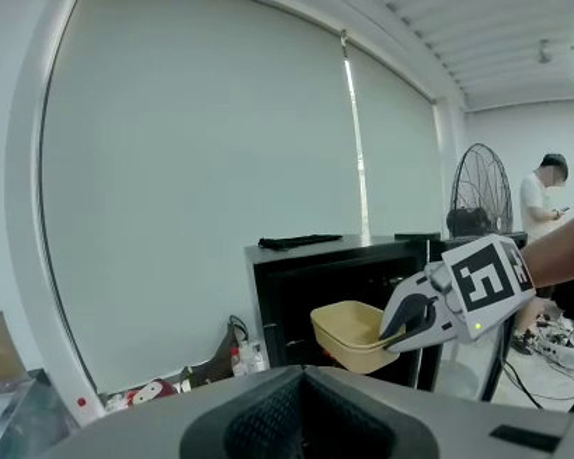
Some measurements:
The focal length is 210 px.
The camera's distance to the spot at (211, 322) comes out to 94.6 centimetres.
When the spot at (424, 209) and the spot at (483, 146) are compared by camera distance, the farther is the spot at (483, 146).
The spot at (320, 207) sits 129.2 centimetres from the camera.
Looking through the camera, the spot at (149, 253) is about 82.9 centimetres away.
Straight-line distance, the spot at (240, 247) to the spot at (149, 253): 42.1 centimetres.
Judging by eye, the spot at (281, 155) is 116.1 centimetres from the camera.
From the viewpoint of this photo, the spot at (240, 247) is 104.1 centimetres away.
